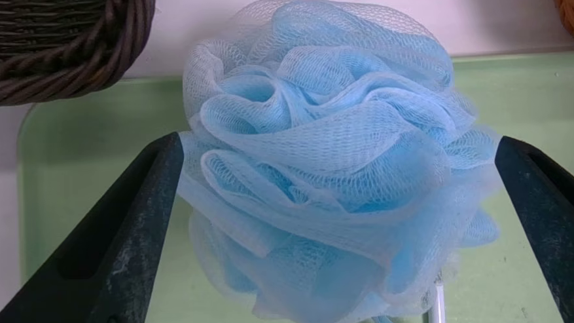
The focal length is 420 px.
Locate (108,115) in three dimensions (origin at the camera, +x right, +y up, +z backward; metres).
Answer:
(-0.102, 0.026, -0.247)

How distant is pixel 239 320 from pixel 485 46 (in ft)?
0.739

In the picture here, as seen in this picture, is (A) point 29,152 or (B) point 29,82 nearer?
(B) point 29,82

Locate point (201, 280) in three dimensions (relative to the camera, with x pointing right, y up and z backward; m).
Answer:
(-0.047, -0.066, -0.238)

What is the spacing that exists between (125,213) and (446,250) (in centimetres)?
11.1

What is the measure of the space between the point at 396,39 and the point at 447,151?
0.147 ft

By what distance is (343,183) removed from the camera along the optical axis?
14.2cm

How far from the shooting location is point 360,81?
149 millimetres

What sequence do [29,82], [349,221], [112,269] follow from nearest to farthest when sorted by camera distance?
[112,269]
[349,221]
[29,82]

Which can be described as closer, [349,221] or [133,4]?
[349,221]

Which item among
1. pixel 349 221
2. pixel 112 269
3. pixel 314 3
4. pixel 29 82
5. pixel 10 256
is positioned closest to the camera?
pixel 112 269

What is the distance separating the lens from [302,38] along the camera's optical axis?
16.1 cm

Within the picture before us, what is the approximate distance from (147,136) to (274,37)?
117 mm

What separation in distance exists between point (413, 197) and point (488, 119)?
0.145 metres

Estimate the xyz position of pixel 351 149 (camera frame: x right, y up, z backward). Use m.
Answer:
(0.021, 0.004, -0.138)

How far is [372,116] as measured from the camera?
0.140 m

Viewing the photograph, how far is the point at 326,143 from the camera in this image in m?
0.138

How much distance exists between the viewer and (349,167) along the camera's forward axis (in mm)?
139

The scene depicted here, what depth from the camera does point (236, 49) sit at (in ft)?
0.577

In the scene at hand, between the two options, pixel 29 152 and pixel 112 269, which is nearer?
pixel 112 269

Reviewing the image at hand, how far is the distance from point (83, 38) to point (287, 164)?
13.5 centimetres

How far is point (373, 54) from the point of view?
152 mm

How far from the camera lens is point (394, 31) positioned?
152 mm
